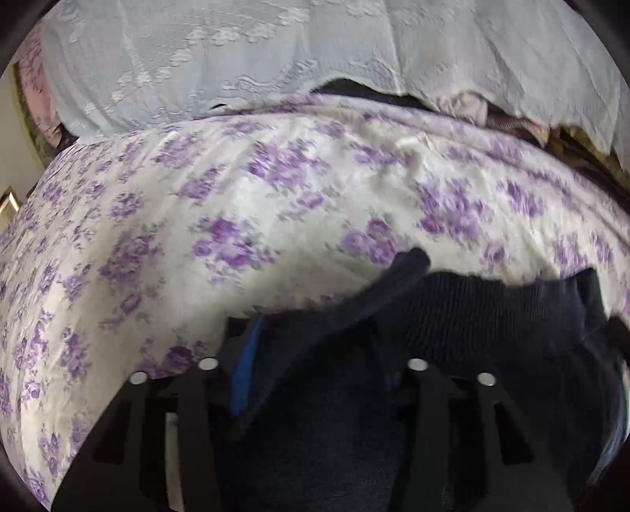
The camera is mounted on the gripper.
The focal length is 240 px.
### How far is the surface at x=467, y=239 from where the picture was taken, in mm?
169 millimetres

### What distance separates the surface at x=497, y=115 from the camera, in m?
0.263 metres

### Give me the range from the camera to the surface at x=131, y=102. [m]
0.346 metres

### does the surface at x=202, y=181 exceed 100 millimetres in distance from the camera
yes

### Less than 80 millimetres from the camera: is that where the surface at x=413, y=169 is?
no

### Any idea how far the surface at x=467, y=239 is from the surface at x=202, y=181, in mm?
236 millimetres

